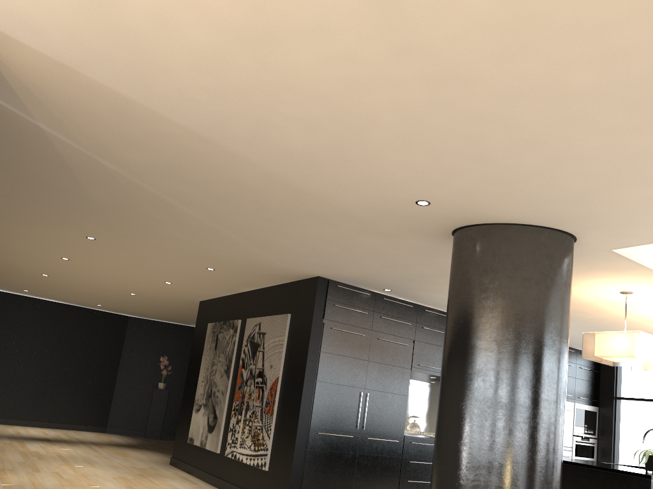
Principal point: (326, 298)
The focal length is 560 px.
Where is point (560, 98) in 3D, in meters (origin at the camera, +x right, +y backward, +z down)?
(1.04, -2.51, -0.89)

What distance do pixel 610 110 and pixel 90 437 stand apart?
38.0 feet

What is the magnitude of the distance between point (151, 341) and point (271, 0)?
39.9 feet

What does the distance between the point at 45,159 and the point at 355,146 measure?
2360mm

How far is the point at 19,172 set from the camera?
4421 mm

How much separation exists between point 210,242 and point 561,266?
11.0 feet

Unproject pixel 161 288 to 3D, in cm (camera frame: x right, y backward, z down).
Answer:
(-261, -889, -16)

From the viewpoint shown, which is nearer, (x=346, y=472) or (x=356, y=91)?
(x=356, y=91)

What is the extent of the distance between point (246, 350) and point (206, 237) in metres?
2.45

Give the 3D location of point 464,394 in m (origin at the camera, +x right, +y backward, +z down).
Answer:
(0.97, -3.97, 0.68)

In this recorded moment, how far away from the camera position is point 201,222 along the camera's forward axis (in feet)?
16.7

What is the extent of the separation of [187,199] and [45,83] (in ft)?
5.32

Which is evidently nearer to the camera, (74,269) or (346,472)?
(346,472)

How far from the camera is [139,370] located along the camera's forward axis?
522 inches

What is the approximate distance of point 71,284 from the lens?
979cm

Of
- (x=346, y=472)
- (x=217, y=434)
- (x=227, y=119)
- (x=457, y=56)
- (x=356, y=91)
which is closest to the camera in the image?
(x=457, y=56)

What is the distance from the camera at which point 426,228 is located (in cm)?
445

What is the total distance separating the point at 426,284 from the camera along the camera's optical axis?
6.31 metres

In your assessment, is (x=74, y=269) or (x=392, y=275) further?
(x=74, y=269)

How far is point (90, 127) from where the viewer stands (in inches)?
136

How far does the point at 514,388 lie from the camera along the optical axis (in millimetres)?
3865

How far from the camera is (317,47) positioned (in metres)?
2.38

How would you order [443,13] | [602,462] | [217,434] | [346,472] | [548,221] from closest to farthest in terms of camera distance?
[443,13], [548,221], [602,462], [346,472], [217,434]
